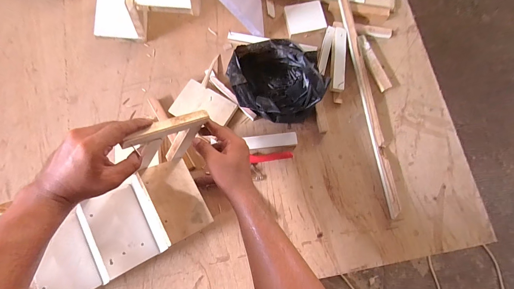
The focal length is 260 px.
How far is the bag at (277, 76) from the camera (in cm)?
55.2
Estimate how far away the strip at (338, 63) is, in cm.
59.6
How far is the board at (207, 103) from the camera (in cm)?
59.1
